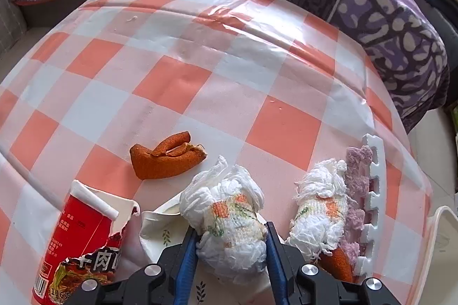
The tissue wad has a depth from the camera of 96 millimetres.
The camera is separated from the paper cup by 99 millimetres.
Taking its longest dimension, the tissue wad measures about 59 millimetres.
